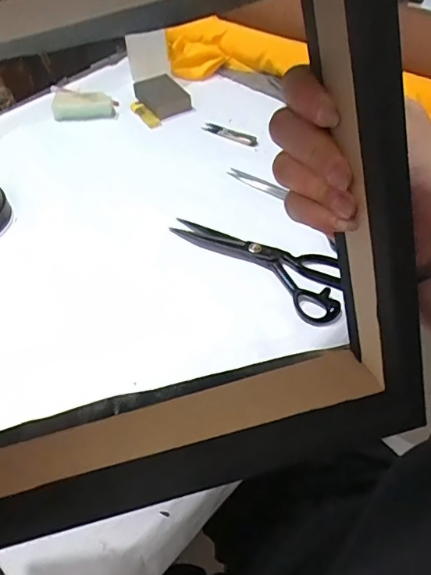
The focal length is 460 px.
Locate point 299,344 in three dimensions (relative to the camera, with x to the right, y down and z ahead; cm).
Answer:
(9.6, 6.4, 52.4)

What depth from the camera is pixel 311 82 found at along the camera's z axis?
0.764ft

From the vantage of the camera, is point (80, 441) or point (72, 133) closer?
point (80, 441)

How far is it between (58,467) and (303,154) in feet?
0.758

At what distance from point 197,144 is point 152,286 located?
28.1 cm

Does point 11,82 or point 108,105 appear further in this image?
point 11,82

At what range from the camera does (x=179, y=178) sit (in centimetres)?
78.1

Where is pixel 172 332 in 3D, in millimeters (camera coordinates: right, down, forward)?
(-57, 60, 616)

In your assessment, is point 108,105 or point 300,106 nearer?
point 300,106

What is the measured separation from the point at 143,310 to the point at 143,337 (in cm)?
3.8

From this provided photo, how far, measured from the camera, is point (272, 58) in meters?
0.825

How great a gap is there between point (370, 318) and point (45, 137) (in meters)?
0.728

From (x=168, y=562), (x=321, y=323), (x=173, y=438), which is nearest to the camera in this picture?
(x=173, y=438)

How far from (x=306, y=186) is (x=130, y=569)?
0.342 metres

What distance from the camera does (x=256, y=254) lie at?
0.579 m

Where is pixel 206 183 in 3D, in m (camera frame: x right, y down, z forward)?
(-0.015, -0.170, 0.750)

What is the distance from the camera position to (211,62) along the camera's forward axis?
2.816 ft

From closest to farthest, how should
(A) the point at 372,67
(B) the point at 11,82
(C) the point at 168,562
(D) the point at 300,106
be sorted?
(A) the point at 372,67, (D) the point at 300,106, (C) the point at 168,562, (B) the point at 11,82

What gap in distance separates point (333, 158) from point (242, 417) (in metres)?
0.157

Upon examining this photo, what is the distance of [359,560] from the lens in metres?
0.253

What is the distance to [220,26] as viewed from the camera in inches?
34.16

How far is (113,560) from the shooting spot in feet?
1.250

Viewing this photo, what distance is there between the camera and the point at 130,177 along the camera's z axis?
0.821 metres
